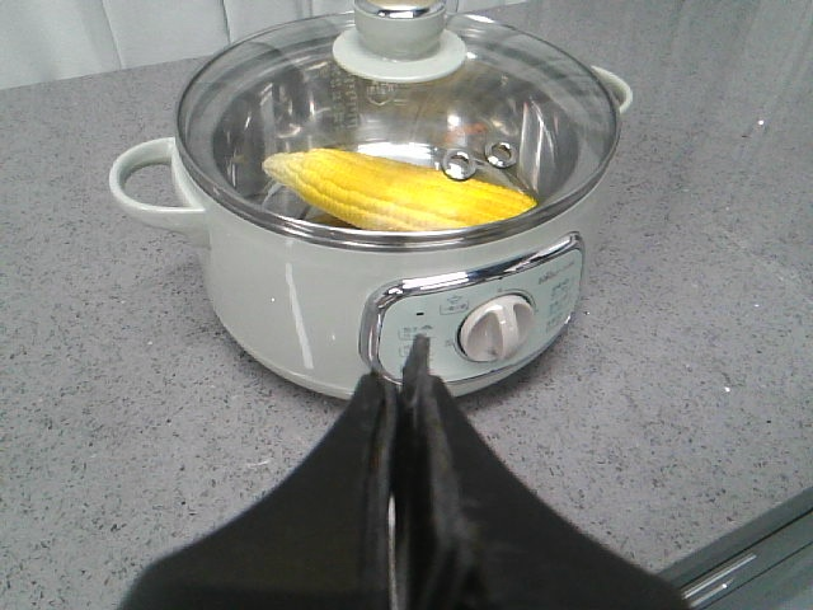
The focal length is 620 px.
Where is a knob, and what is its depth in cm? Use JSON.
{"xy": [498, 327], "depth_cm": 28.8}
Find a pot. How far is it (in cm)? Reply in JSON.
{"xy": [328, 301], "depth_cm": 28.7}
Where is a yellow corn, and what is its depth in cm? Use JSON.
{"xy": [376, 193], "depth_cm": 36.2}
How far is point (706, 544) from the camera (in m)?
0.306
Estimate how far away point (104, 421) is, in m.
0.353
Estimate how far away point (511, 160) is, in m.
0.393
